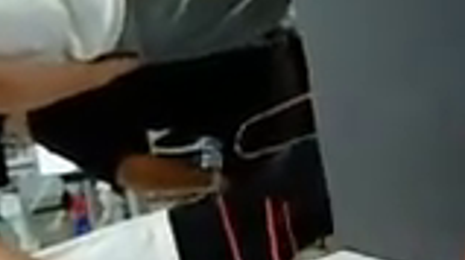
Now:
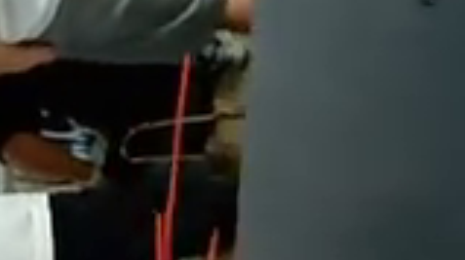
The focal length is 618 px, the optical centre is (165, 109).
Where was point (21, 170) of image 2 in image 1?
[150, 192]
